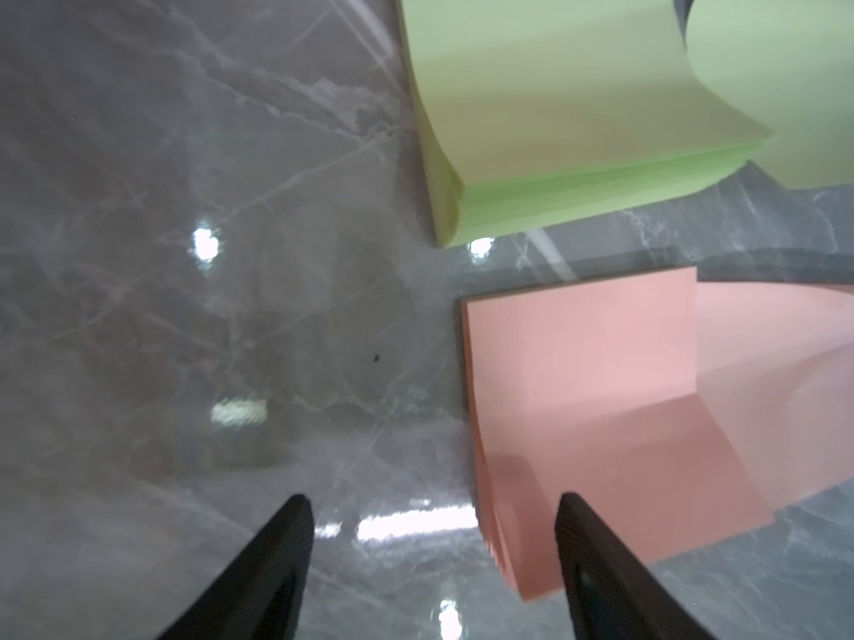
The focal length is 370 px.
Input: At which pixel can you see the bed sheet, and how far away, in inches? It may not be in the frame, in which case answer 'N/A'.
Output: N/A
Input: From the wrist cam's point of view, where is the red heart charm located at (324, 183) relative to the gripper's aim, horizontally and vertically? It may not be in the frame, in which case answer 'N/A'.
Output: N/A
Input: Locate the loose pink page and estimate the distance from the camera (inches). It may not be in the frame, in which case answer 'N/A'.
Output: (809, 382), 5.3 inches
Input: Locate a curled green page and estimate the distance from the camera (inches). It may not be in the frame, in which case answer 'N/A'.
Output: (844, 80), 4.6 inches
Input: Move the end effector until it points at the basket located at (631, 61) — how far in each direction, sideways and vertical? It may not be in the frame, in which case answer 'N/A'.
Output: N/A
